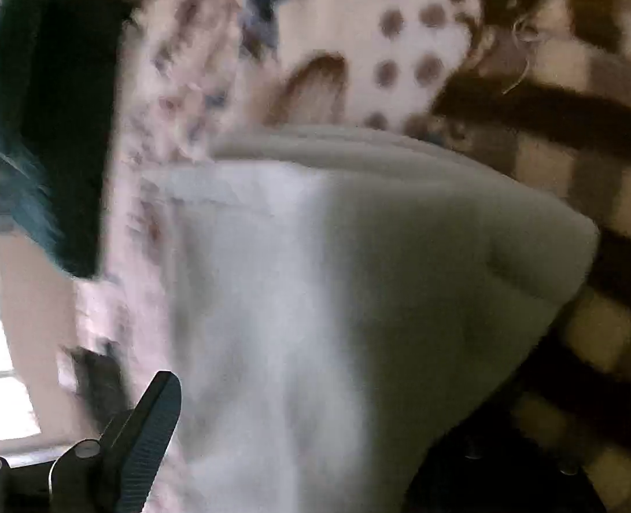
The camera is separated from pixel [43, 399] by 6.2 feet.
The camera is separated from pixel [36, 193] by 2.1 feet.
The camera is separated from pixel [40, 427] by 6.2 feet.
The camera is separated from pixel [122, 23] by 2.0 feet.
The camera is separated from pixel [24, 401] by 6.2 feet.
The camera is separated from pixel [25, 306] by 5.6 feet.
The distance of pixel [25, 306] from pixel [43, 399] is about 2.5 feet.
